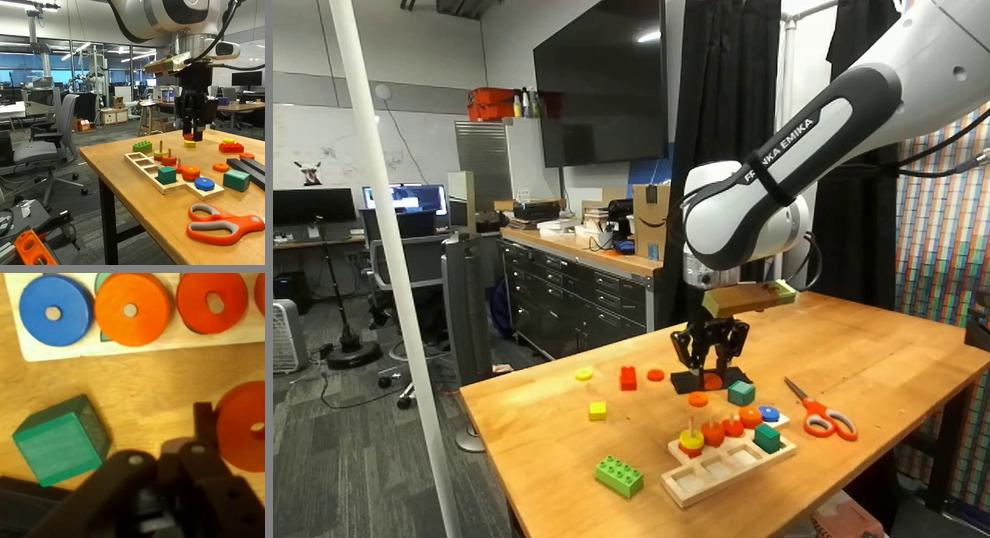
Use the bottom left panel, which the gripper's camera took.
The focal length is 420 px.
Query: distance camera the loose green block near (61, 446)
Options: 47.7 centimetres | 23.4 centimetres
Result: 23.4 centimetres
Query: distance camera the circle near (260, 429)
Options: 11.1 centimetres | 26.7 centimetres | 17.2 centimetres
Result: 17.2 centimetres
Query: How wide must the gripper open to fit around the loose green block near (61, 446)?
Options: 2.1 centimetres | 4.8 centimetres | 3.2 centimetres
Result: 4.8 centimetres
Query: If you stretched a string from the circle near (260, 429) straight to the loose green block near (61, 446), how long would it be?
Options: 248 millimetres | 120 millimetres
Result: 120 millimetres
